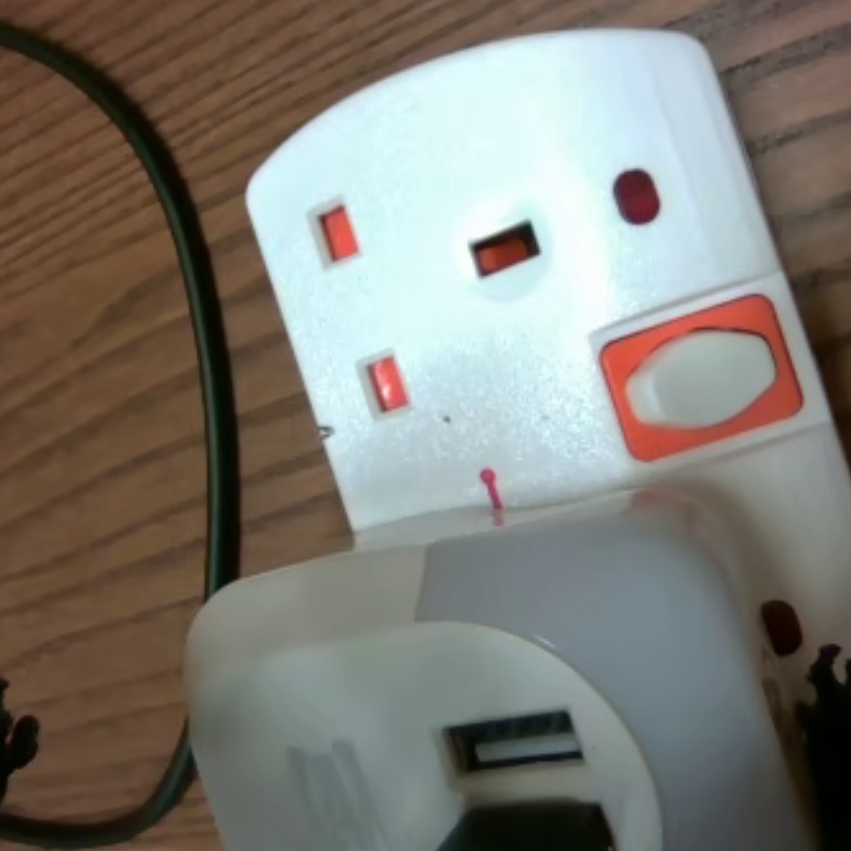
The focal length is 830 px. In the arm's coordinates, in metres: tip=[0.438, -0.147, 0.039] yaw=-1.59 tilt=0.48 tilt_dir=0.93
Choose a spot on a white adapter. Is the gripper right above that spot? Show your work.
White adapter: at (558, 369)
Spot straight below the gripper: (404, 729)
Gap right in the image ≈ 0.011 m
Gap up in the image ≈ 0.040 m
Image right, in the arm's axes = (cos(yaw), sin(yaw)) = (cos(-1.59), sin(-1.59)) = (-0.019, -1.000)
Image up, in the arm's axes = (-sin(yaw), cos(yaw)) = (1.000, -0.019)
Move = gap right · image right + gap up · image up = 0.011 · (-0.019, -1.000) + 0.040 · (1.000, -0.019) = (0.040, -0.012) m
Target = tip + move = (0.438, -0.147) + (0.040, -0.012) = (0.478, -0.159) m
Length of the move = √(0.040² + (-0.012)²) = 0.042 m
Lined up (within 0.02 m)? 0.042 ≥ 0.02, so no
